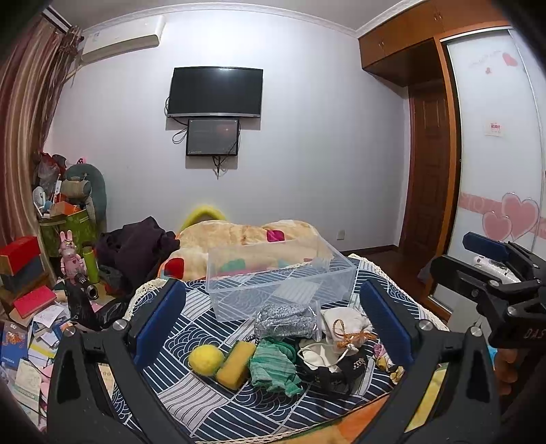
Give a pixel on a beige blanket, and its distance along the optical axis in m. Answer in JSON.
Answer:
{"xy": [246, 236], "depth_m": 0.921}

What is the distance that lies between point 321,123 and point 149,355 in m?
1.946

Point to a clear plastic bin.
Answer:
(280, 283)

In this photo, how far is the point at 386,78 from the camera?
5.647 feet

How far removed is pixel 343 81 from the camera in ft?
5.381

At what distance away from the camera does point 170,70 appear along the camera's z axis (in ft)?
4.065

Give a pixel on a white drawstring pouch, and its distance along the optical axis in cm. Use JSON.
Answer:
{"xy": [345, 324], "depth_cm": 22.7}

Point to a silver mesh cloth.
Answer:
(285, 319)

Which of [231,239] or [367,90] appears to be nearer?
[231,239]

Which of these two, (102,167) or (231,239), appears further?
(102,167)

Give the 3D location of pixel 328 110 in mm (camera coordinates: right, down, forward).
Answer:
(503, -1006, 1686)

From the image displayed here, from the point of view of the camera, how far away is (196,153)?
1437 mm

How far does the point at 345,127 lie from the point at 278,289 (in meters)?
1.882

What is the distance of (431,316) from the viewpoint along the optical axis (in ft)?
0.956

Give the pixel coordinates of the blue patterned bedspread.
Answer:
(205, 403)

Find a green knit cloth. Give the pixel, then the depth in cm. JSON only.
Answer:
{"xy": [275, 365], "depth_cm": 19.3}

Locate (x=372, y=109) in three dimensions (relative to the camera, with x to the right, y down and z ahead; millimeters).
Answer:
(1037, -1162, 1797)

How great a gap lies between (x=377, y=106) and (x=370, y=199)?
1024mm

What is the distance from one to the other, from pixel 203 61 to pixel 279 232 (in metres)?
1.532

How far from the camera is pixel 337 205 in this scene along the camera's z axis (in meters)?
1.957

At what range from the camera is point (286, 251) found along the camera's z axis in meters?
0.484

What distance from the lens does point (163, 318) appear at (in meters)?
0.079

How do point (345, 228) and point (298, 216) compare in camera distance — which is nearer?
point (298, 216)
